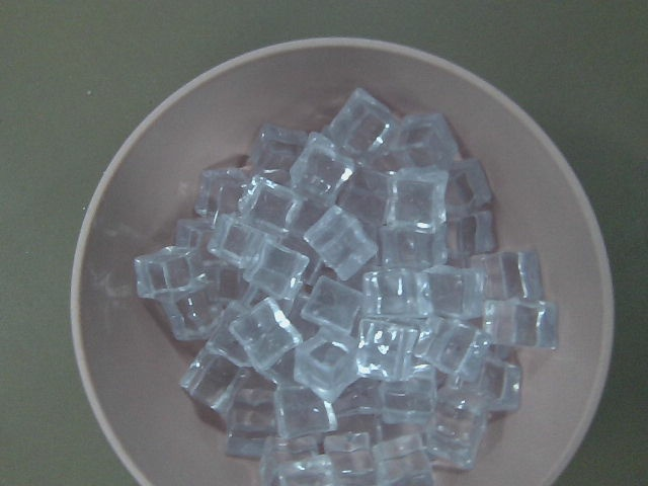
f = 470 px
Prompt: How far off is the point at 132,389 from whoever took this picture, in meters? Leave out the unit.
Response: 0.193

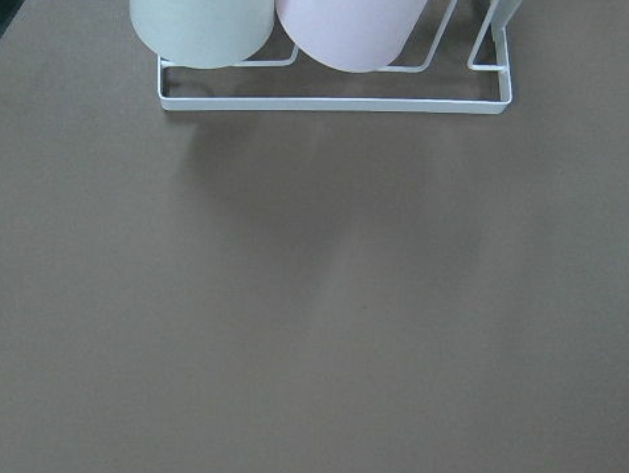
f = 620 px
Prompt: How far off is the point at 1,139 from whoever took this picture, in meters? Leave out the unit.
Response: 0.377

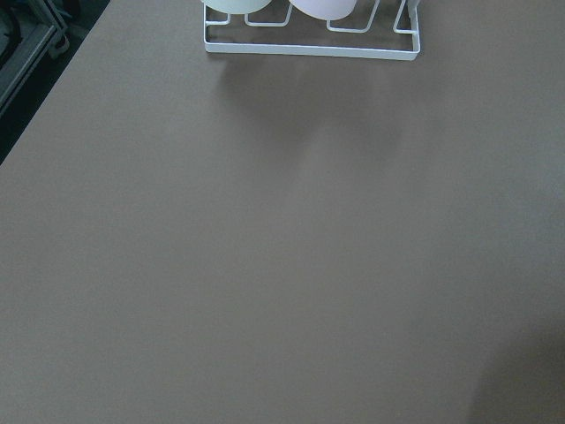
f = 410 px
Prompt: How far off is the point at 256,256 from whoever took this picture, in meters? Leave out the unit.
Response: 0.383

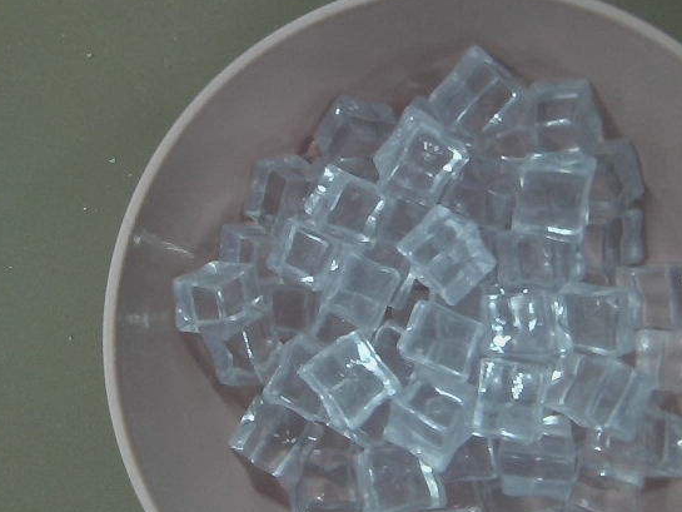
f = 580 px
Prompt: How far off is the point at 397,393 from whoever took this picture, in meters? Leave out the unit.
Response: 0.192

